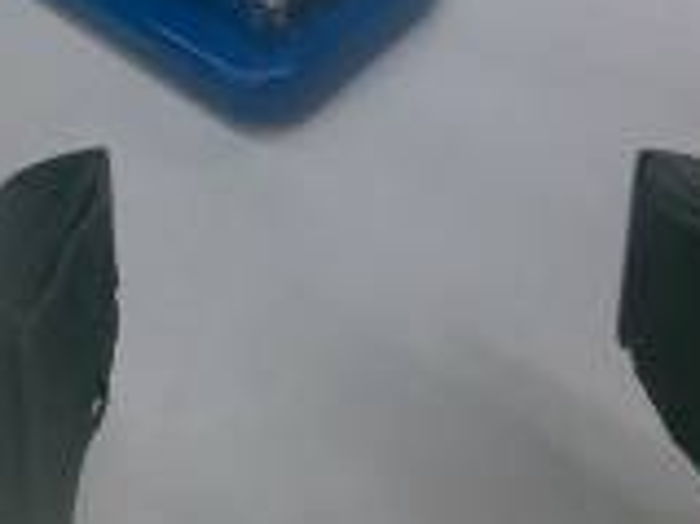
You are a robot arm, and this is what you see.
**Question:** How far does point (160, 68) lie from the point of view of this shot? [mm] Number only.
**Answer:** 165

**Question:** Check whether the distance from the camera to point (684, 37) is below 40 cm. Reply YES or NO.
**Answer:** YES

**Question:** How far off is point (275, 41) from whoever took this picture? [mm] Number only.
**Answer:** 156

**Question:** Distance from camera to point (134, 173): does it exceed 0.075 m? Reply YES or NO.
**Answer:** YES

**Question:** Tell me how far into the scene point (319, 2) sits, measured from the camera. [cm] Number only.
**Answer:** 16.0

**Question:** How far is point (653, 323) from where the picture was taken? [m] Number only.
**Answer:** 0.090

